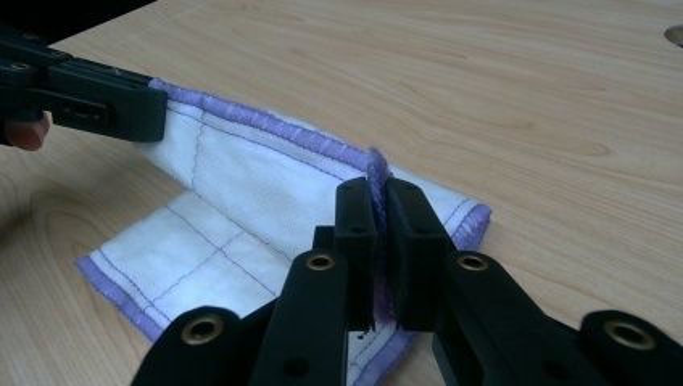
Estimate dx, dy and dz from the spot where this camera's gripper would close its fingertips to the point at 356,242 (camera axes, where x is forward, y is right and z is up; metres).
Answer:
(-0.039, -0.006, -0.004)

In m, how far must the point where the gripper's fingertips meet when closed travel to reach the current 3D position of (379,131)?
0.128

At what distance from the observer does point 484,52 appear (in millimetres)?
284

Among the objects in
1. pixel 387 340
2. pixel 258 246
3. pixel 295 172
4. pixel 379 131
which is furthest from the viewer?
pixel 379 131

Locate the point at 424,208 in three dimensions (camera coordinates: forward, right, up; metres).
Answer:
(0.085, 0.020, -0.004)

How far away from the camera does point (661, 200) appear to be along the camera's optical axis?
0.171m

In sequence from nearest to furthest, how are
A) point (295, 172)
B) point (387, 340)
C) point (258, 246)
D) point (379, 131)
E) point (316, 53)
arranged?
point (295, 172) < point (387, 340) < point (258, 246) < point (379, 131) < point (316, 53)

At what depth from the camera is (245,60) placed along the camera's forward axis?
31.9 cm

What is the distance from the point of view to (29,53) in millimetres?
134

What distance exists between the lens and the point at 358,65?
291 millimetres

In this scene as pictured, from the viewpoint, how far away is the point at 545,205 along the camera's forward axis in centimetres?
17.7

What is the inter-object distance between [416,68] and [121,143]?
0.230 m

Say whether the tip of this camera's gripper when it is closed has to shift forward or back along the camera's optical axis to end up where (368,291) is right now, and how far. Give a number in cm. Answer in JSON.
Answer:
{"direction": "back", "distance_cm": 3.8}

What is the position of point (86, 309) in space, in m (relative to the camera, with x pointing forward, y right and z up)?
(0.164, -0.121, -0.056)

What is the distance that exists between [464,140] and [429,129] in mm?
24

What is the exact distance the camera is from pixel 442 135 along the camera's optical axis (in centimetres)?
22.1

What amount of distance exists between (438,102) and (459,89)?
0.022 metres

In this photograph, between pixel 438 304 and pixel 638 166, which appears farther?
pixel 638 166

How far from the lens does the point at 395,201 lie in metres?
0.088

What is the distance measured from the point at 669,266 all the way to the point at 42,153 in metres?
0.380

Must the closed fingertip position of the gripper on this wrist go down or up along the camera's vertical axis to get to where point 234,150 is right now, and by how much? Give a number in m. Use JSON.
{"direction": "up", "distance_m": 0.022}

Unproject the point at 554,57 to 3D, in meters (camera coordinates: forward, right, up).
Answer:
(0.268, 0.165, 0.105)

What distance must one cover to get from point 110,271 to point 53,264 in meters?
0.055

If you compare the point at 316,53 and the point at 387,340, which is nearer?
the point at 387,340

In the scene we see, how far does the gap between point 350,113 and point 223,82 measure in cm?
12.3

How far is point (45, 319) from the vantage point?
0.163 m

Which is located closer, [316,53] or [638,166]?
[638,166]
